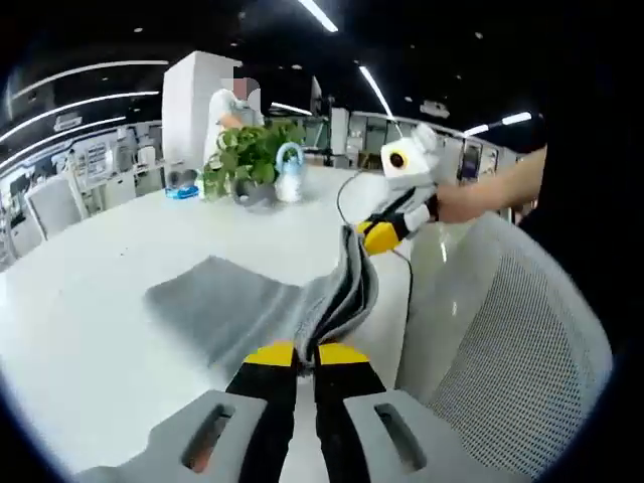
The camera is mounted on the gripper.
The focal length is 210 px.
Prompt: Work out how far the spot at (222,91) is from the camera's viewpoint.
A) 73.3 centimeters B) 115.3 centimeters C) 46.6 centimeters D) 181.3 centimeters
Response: B) 115.3 centimeters

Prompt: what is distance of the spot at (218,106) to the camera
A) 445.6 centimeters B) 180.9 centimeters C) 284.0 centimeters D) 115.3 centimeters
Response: D) 115.3 centimeters

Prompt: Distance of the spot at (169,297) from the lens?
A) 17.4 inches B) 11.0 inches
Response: B) 11.0 inches

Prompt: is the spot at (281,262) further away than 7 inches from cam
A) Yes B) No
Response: A) Yes

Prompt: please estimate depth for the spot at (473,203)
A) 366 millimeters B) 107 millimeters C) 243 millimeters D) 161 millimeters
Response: C) 243 millimeters

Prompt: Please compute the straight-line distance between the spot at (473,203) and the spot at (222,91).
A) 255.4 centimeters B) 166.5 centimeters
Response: B) 166.5 centimeters

